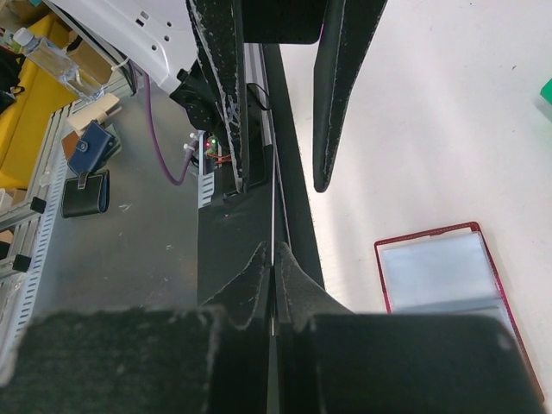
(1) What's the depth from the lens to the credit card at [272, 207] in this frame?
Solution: Around 443 millimeters.
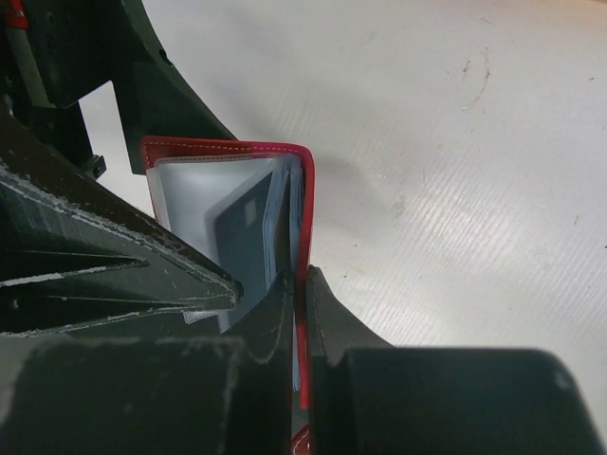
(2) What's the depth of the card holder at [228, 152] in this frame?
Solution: Around 189 millimeters.
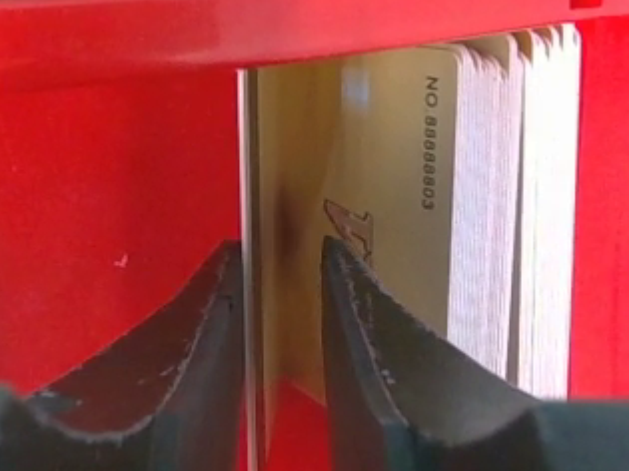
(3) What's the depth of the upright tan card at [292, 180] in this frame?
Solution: Around 166 millimeters.
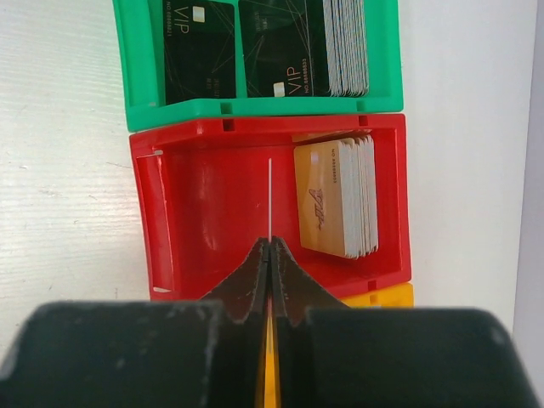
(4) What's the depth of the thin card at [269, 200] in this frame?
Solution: Around 274 millimeters.
